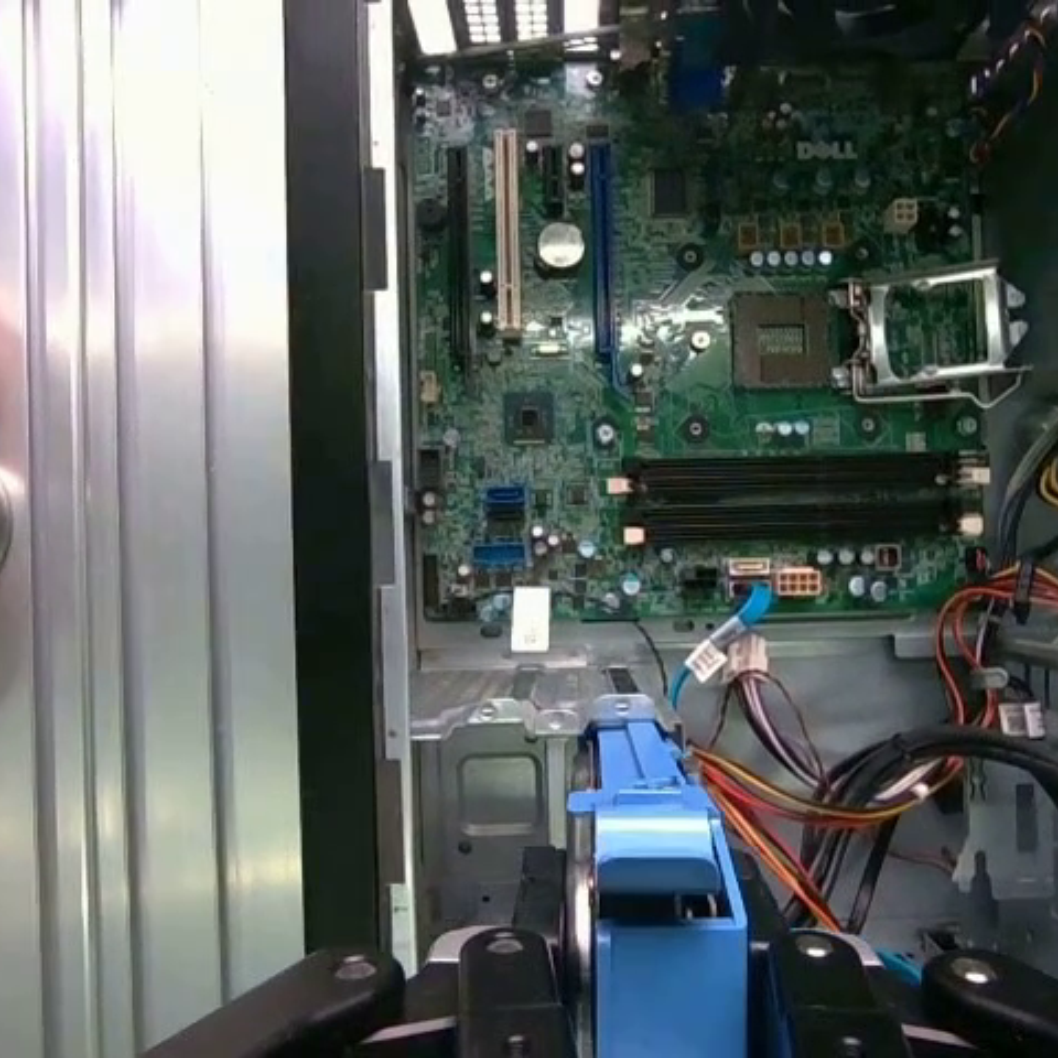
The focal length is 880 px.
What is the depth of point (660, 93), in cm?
37.7
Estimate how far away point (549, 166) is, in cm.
37.0
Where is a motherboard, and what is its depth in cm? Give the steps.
Location: (651, 435)
Endpoints: (693, 85), (700, 616)
Size in pixels = sqrt((700 - 693)**2 + (616 - 85)**2) = 531 px
Real size ~ 22.9 cm
Depth = focal length * real size / size in pixels = 880 * 22.9 / 531 = 38.0 cm
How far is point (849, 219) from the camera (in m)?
0.376
